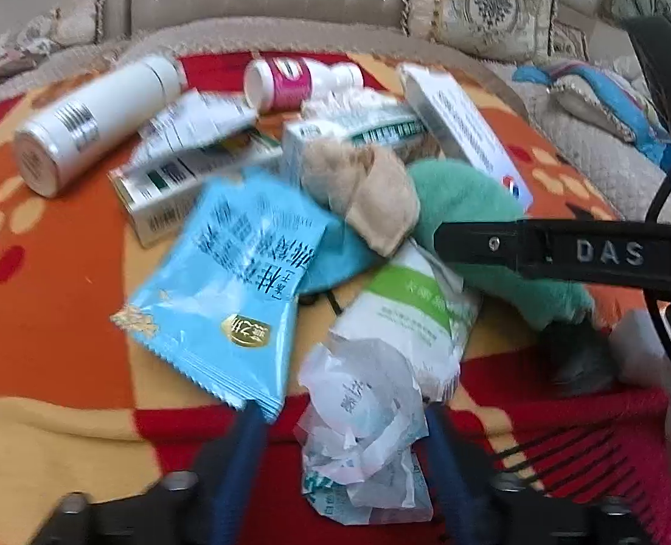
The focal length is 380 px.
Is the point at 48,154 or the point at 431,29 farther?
the point at 431,29

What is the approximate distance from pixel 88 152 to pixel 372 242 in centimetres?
21.6

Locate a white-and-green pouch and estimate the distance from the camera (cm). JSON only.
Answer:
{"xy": [409, 312], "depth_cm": 15.0}

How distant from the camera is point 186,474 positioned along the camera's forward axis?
73mm

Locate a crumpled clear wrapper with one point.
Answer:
(360, 410)

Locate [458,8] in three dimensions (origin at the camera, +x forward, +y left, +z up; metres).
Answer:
(1.142, -0.461, 1.054)

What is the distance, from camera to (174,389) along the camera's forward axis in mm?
139

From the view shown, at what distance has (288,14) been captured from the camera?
122.2 centimetres

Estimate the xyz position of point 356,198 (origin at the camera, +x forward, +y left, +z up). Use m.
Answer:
(0.165, -0.009, 0.033)

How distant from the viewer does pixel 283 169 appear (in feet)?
0.71

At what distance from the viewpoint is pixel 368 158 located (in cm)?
17.3

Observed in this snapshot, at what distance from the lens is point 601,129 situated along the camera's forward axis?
878 millimetres

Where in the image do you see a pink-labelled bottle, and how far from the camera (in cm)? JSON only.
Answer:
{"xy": [287, 84], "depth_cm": 29.5}

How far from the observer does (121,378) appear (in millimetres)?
138

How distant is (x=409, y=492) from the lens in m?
0.09

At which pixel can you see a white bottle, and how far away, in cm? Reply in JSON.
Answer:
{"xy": [86, 124], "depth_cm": 21.1}

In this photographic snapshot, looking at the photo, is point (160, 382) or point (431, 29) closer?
point (160, 382)

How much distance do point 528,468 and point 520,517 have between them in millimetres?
92

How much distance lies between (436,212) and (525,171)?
19.7 cm

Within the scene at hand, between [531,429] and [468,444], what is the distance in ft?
0.24

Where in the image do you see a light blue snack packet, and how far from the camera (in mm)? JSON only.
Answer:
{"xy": [232, 282], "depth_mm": 149}

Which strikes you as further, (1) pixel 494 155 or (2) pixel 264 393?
(1) pixel 494 155
